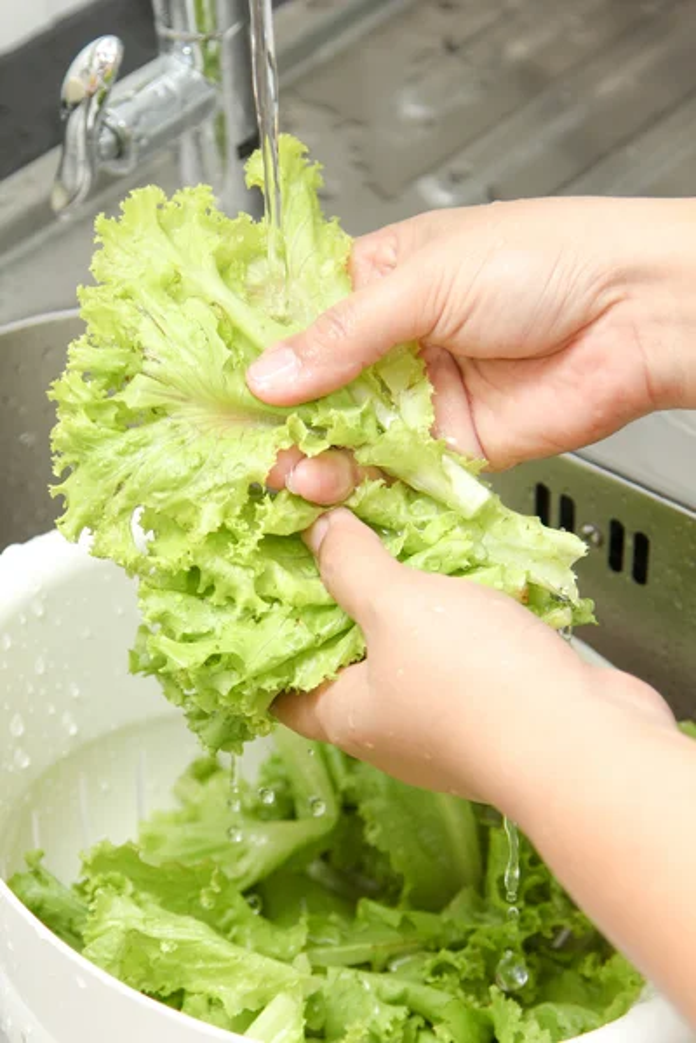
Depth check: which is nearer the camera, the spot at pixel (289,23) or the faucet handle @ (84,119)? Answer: Pretty sure it's the faucet handle @ (84,119).
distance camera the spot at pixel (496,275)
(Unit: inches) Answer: Looks like 30.8 inches.
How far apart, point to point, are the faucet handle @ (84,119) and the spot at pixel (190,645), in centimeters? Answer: Just about 32.4 centimeters.
